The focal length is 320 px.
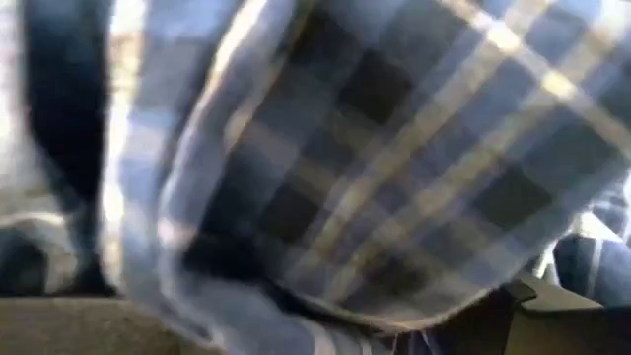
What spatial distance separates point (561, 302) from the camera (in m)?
0.054

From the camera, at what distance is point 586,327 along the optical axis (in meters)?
0.041

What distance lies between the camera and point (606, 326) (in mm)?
38
